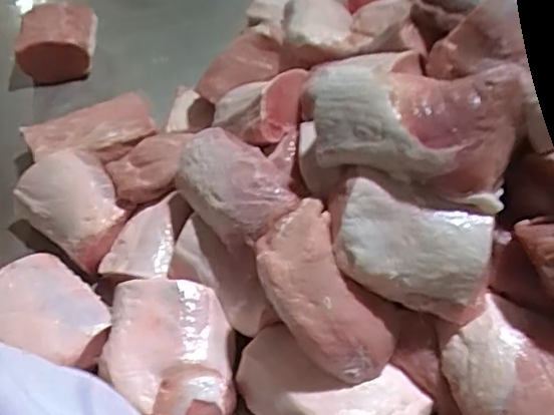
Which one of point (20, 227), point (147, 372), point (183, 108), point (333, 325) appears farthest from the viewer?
point (183, 108)

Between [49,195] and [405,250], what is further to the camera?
[49,195]

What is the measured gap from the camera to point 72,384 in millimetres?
275

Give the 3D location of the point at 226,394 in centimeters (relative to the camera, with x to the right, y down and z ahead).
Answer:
(-5.3, 19.5, 60.2)

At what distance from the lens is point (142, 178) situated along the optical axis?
29.20 inches

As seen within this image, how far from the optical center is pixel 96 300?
677 mm

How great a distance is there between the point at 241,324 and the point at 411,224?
0.737ft

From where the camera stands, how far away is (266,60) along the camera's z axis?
874 millimetres

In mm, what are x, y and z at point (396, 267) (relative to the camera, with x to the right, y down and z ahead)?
(114, 57, 552)

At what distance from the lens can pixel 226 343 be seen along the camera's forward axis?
0.641m

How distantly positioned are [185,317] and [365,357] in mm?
200

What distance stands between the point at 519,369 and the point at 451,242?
0.127 metres

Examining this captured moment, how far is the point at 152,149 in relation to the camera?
79.0 cm

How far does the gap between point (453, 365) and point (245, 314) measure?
0.739 feet

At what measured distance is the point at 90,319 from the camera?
0.641m

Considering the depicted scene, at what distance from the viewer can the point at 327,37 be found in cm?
87.3

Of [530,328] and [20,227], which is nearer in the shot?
[530,328]

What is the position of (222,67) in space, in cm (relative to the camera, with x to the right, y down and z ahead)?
(-8.1, -20.7, 85.6)

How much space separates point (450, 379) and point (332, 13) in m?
0.618

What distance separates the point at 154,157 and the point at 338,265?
1.061 feet

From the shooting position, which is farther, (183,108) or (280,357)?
(183,108)

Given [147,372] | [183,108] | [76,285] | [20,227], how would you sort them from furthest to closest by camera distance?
[183,108]
[20,227]
[76,285]
[147,372]

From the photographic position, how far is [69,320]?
0.634m
